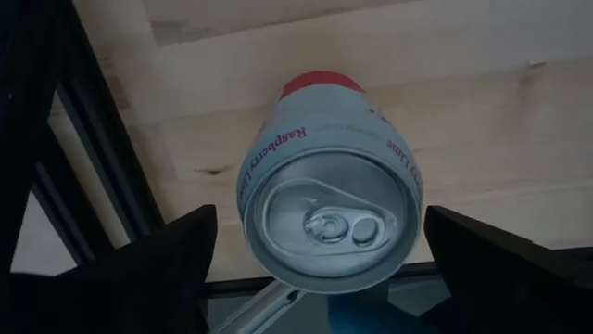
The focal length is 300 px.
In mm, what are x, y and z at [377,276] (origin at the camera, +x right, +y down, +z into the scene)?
(23, 32, 89)

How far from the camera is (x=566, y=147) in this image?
0.648ft

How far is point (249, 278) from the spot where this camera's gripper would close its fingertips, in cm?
18.1

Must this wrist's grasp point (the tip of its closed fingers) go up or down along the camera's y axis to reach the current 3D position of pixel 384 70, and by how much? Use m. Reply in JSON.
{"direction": "up", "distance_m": 0.080}

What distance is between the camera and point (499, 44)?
17.3 cm

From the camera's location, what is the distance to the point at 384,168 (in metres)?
0.079

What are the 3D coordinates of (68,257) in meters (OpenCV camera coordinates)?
(-0.187, 0.071, 0.241)

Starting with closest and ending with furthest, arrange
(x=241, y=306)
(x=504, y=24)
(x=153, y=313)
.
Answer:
(x=153, y=313) < (x=504, y=24) < (x=241, y=306)

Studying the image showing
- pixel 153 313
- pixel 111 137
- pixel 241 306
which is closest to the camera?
pixel 153 313

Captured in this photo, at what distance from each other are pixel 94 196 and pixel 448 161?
0.258m

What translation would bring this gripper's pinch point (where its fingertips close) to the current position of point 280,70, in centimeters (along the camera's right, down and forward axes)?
(-2.1, -8.1, 7.6)

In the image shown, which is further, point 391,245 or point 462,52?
point 462,52

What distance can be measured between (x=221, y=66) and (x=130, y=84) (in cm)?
6.3

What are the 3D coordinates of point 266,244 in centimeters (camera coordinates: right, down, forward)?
(-0.9, 2.2, 8.8)

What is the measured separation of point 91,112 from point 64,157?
4.5 centimetres

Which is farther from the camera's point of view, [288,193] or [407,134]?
[407,134]

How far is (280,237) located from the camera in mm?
86

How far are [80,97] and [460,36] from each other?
0.756 feet

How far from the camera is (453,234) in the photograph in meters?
0.091

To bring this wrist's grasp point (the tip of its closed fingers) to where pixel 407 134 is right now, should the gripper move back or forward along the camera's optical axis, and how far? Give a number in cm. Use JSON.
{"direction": "forward", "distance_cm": 9.0}

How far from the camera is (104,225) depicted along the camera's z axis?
23.6 cm

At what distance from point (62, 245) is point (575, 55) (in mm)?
376

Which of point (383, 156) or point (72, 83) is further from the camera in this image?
point (72, 83)

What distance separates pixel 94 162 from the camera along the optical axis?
0.655ft

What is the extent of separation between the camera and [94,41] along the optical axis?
0.182 metres

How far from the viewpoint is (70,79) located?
17.7cm
